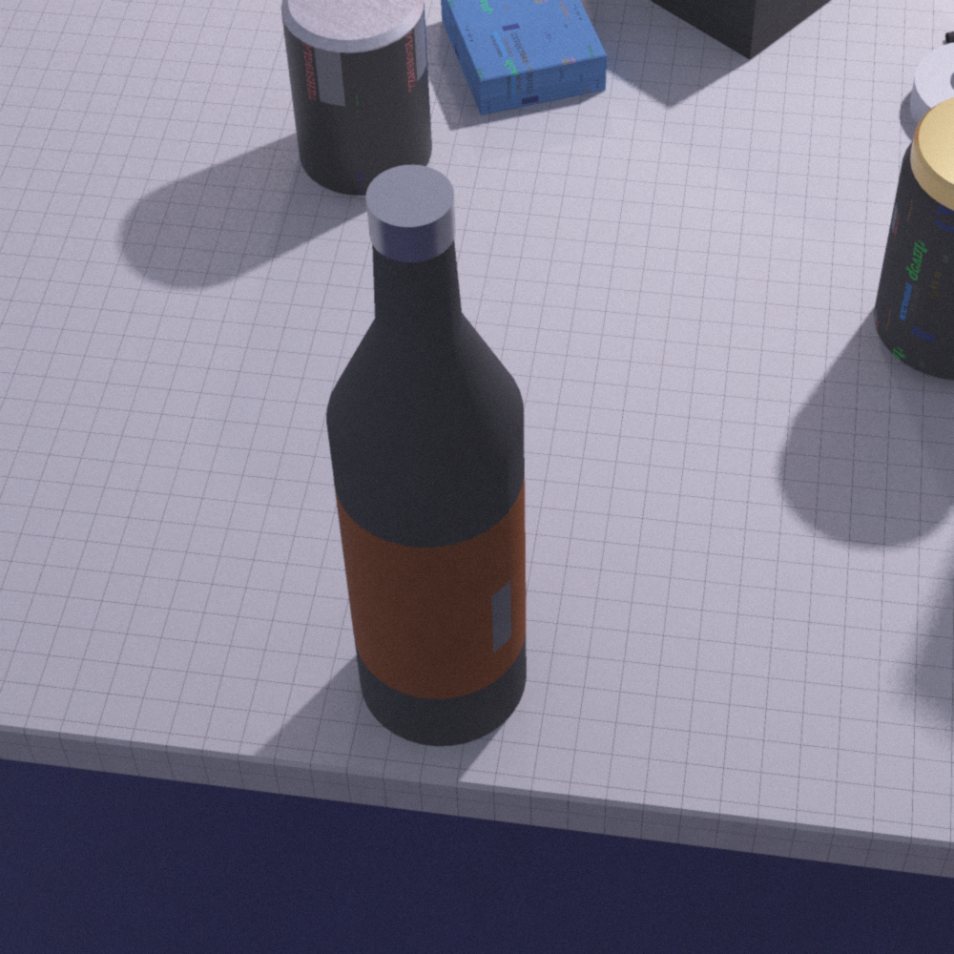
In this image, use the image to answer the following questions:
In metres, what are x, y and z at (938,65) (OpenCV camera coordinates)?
(0.259, -0.231, 1.150)

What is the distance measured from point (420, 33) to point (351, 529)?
355mm

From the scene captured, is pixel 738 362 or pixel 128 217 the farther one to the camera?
pixel 128 217

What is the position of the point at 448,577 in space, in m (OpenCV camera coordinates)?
(-0.011, 0.040, 0.808)

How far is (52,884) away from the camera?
182.7cm

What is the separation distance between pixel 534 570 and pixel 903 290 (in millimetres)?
228

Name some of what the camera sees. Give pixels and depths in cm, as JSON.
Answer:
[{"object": "bottle", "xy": [429, 485], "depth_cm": 76.2}]

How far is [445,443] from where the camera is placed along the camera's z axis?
0.75 metres

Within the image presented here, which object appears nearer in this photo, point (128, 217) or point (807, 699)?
point (807, 699)

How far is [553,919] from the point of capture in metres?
1.79

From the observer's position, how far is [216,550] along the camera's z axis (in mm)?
978

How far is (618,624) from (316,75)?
0.33 metres

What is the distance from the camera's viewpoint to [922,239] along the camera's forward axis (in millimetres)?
967

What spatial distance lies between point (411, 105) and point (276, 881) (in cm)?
93.7

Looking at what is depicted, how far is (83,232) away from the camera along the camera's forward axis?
111.2 centimetres

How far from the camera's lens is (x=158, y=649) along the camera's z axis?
3.100 ft

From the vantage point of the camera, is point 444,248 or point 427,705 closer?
point 444,248

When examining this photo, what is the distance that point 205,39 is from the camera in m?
1.21
